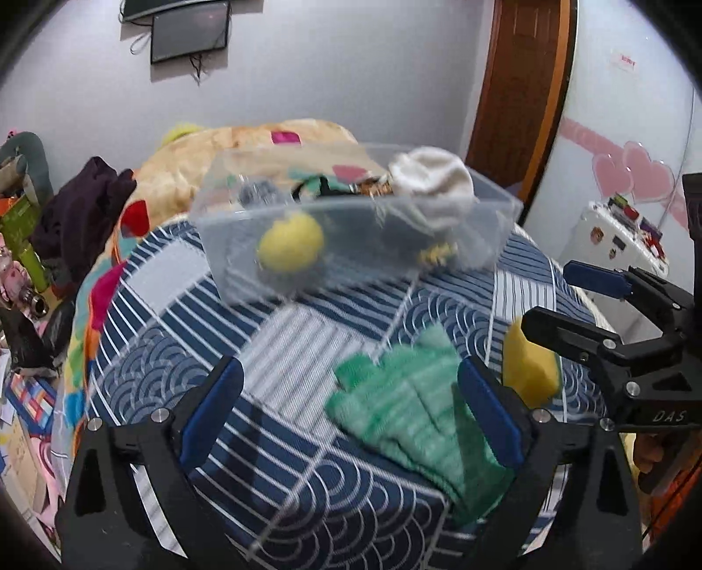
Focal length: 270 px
- Viewed upside down, would the green glove located at <413, 408> look lower in the photo than the yellow ball located at <291, 247>?
- No
- If you guide a person facing the camera toward the blue patterned cloth located at <184, 316> by clock directions, with 12 straight ahead, is it closer to 9 o'clock or 3 o'clock?
- 3 o'clock
- Suppose each object is pasted where the other one was. Is the green glove located at <413, 408> now to the right or left of the yellow ball located at <291, 247>?
- Left
- If you nudge a selection box from the green glove located at <413, 408> to the yellow ball located at <291, 247> on this image using arrow keys, do you press left or right?
- Left
- If you rotated this photo by 180 degrees, would the green glove located at <413, 408> be the higher of the two, compared with the yellow ball located at <291, 247>?
- Yes
- A robot ignoring depth compares the image sizes of the white cloth pouch located at <432, 187> and the green glove located at <413, 408>. Would it underestimate or overestimate the true size of the white cloth pouch located at <432, 187> relative to the green glove located at <413, 408>?
- Underestimate
